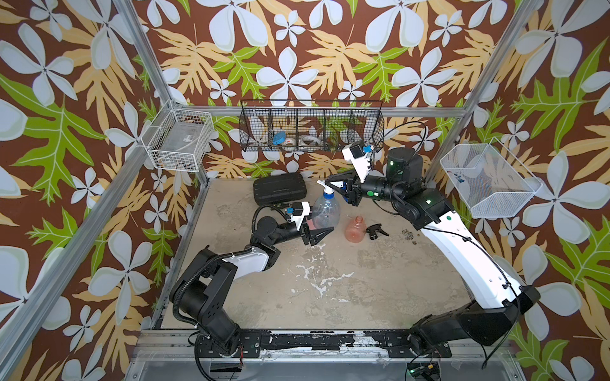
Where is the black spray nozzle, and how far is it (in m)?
(373, 230), 1.028 m
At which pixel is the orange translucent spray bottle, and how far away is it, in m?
(355, 230), 1.021 m
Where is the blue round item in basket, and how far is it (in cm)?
(279, 138), 95.9 cm
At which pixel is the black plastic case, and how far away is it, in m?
(281, 189), 1.107 m
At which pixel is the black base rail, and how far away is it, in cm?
(247, 345), 74.9 cm
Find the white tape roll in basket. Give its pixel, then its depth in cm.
(307, 140), 99.6 cm
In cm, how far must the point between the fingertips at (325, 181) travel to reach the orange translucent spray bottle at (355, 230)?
46.3
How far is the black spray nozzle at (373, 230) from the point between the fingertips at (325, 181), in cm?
50.5
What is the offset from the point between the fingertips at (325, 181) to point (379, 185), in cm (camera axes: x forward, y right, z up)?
-8.3, 11.8, -1.8
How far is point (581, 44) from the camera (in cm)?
56.6
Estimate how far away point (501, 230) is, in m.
0.795
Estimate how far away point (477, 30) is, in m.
0.757
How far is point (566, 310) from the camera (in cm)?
58.2
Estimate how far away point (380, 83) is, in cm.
88.2
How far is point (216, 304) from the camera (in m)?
0.475
